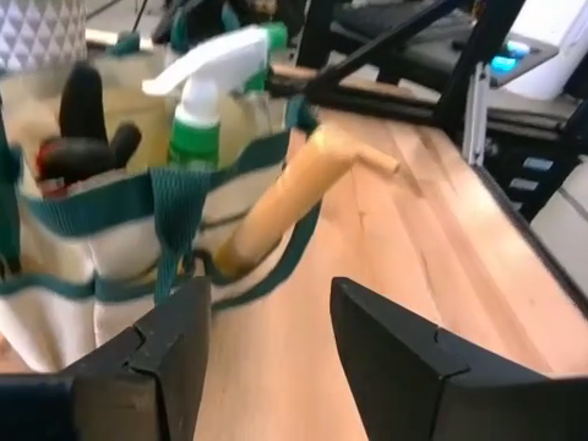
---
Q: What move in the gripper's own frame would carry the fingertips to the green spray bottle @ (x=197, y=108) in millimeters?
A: left: 33 mm, up: 40 mm, forward: 145 mm
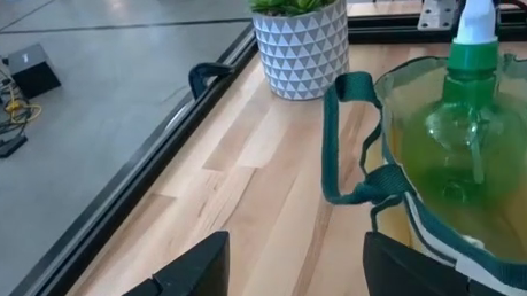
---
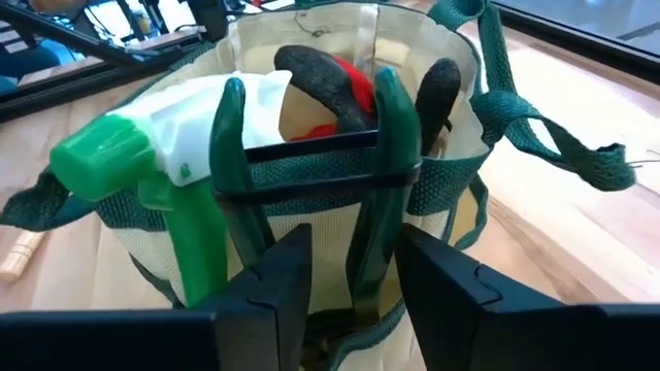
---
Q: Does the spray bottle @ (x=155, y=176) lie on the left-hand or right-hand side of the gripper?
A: left
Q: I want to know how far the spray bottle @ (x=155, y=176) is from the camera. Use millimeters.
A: 78 mm
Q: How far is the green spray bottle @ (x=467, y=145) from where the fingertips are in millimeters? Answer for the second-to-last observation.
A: 214 mm
